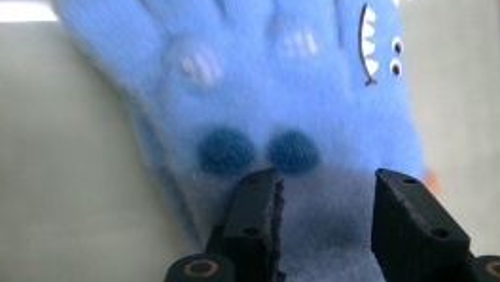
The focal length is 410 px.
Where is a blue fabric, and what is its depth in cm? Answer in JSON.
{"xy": [249, 57], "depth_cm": 10.9}
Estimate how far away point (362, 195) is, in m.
0.10
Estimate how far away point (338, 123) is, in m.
0.12
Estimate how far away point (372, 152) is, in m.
0.11
